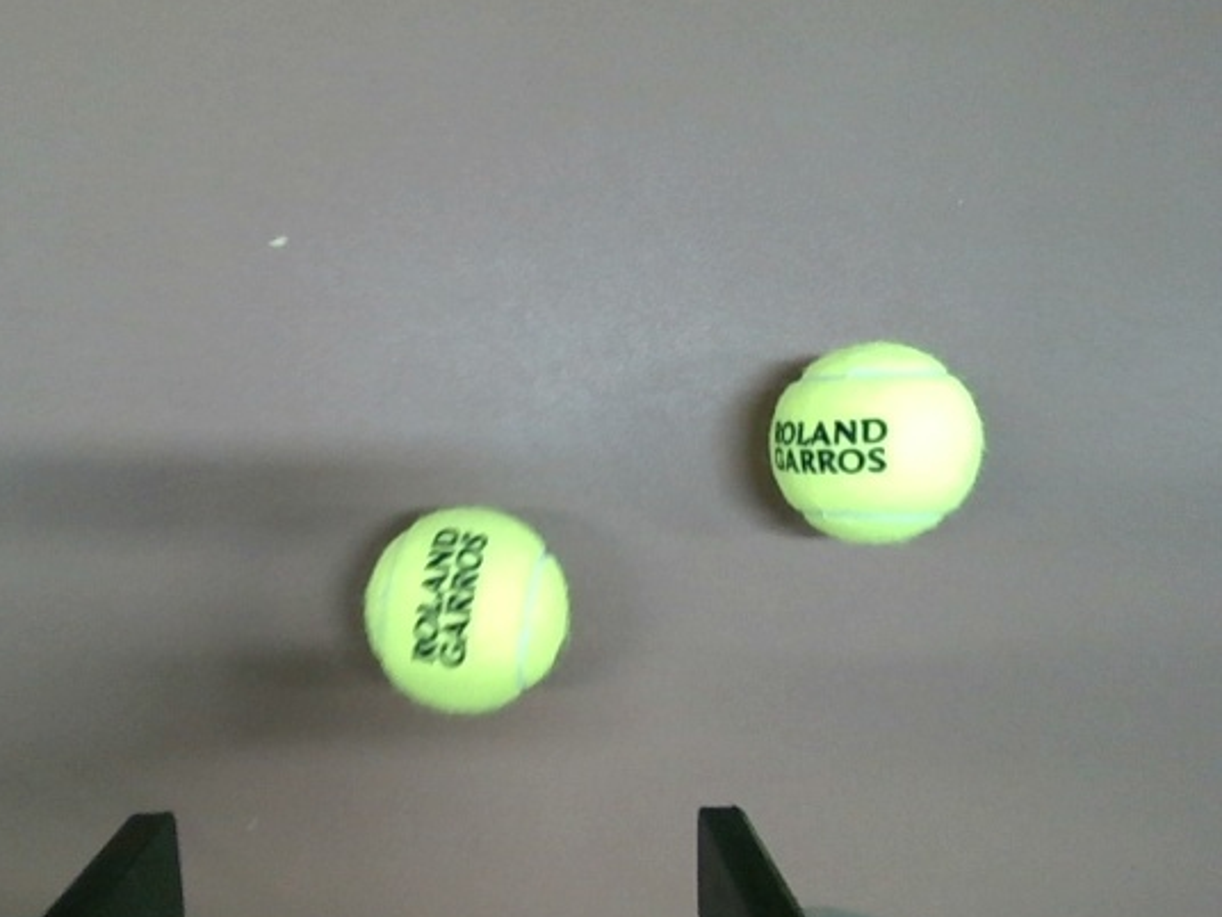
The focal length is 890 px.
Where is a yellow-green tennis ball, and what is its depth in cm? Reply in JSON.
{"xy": [874, 429], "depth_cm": 27.7}
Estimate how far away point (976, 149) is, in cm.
32.9
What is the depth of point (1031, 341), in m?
0.338
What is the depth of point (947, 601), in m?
0.345
